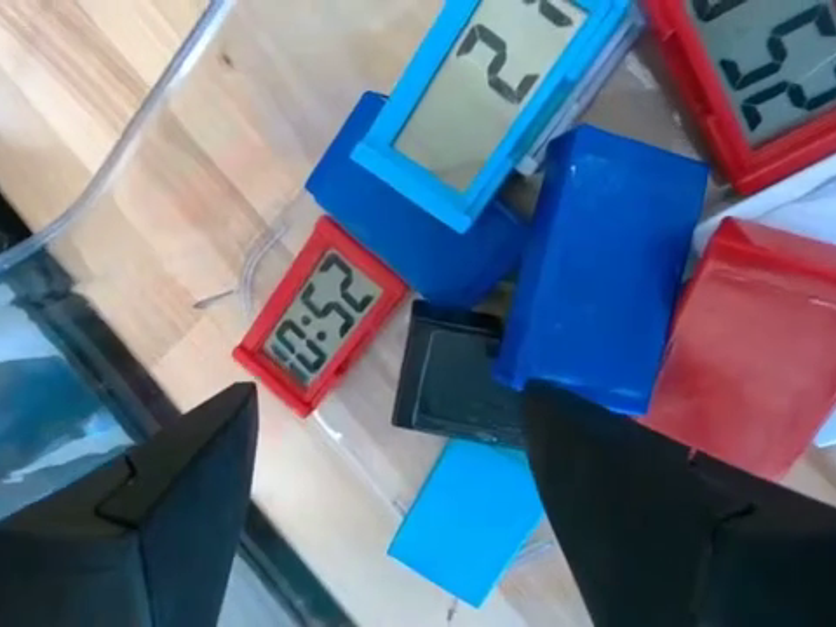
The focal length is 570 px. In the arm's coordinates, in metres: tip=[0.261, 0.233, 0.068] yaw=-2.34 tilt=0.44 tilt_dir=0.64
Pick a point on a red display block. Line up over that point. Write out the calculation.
Red display block: at (791, 303)
Spot straight below the gripper: (457, 335)
Offset right in the picture ≈ 0.069 m
Offset up in the picture ≈ 0.018 m
Picture right, in the arm's axes = (cos(yaw), sin(yaw)) = (cos(-2.34), sin(-2.34)) = (-0.696, -0.718)
Picture up, in the arm's axes = (-sin(yaw), cos(yaw)) = (0.718, -0.696)
Move = offset right · picture right + offset up · picture up = 0.069 · (-0.696, -0.718) + 0.018 · (0.718, -0.696) = (-0.035, -0.062) m
New position = tip + move = (0.261, 0.233) + (-0.035, -0.062) = (0.226, 0.171) m
Distance to move = √((-0.035)² + (-0.062)²) = 0.071 m
Lined up to begin with (within 0.02 m)? 0.071 ≥ 0.02, so no
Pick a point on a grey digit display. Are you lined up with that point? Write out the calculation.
Grey digit display: at (781, 46)
Spot straight below the gripper: (457, 335)
Offset right in the picture ≈ 0.060 m
Offset up in the picture ≈ 0.069 m
Picture right, in the arm's axes = (cos(yaw), sin(yaw)) = (cos(-2.34), sin(-2.34)) = (-0.696, -0.718)
Picture up, in the arm's axes = (-sin(yaw), cos(yaw)) = (0.718, -0.696)
Move = offset right · picture right + offset up · picture up = 0.060 · (-0.696, -0.718) + 0.069 · (0.718, -0.696) = (0.008, -0.091) m
New position = tip + move = (0.261, 0.233) + (0.008, -0.091) = (0.269, 0.142) m
Distance to move = √(0.008² + (-0.091)²) = 0.091 m
Lined up (within 0.02 m)? 0.091 ≥ 0.02, so no
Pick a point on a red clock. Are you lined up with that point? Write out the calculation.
Red clock: at (335, 298)
Spot straight below the gripper: (457, 335)
Offset right in the picture ≈ -0.044 m
Offset up in the picture ≈ 0.002 m
Picture right, in the arm's axes = (cos(yaw), sin(yaw)) = (cos(-2.34), sin(-2.34)) = (-0.696, -0.718)
Picture up, in the arm's axes = (-sin(yaw), cos(yaw)) = (0.718, -0.696)
Move = offset right · picture right + offset up · picture up = -0.044 · (-0.696, -0.718) + 0.002 · (0.718, -0.696) = (0.032, 0.030) m
New position = tip + move = (0.261, 0.233) + (0.032, 0.030) = (0.293, 0.263) m
Distance to move = √(0.032² + 0.030²) = 0.044 m
Lined up (within 0.02 m)? 0.044 ≥ 0.02, so no
